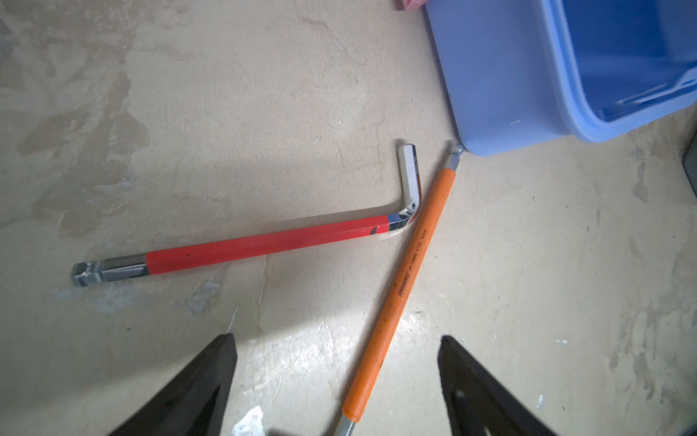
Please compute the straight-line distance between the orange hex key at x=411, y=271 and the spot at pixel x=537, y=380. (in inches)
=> 6.1 inches
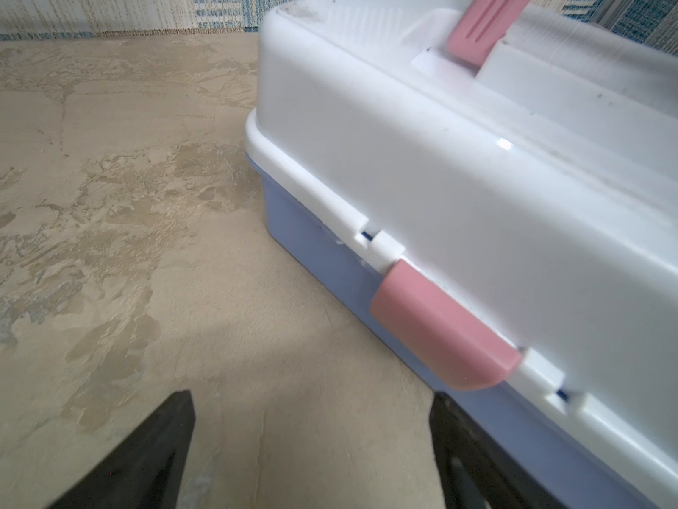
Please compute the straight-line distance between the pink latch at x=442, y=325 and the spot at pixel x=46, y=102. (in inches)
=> 15.2 inches
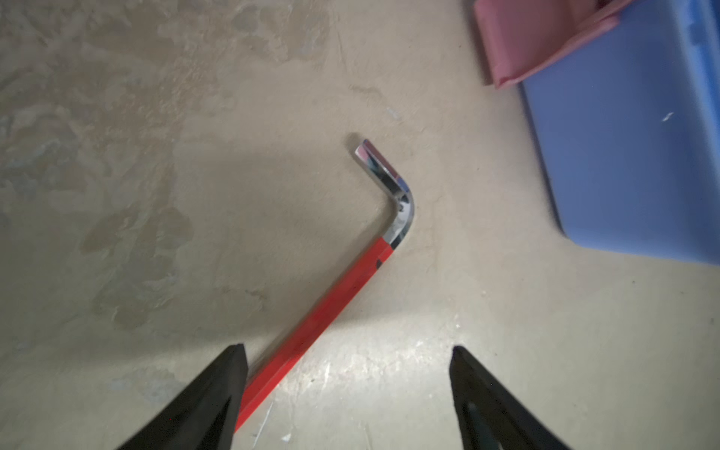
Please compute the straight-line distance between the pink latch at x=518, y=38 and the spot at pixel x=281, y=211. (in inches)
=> 6.0 inches
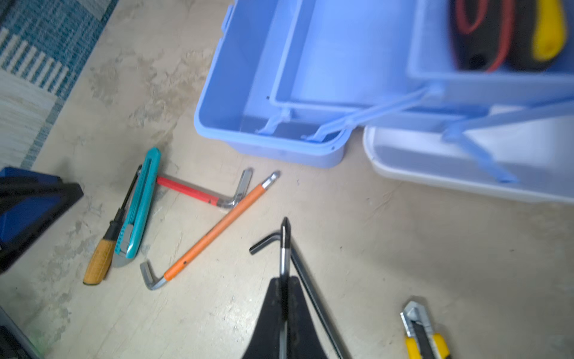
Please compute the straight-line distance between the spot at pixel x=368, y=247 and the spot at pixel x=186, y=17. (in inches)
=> 18.8 inches
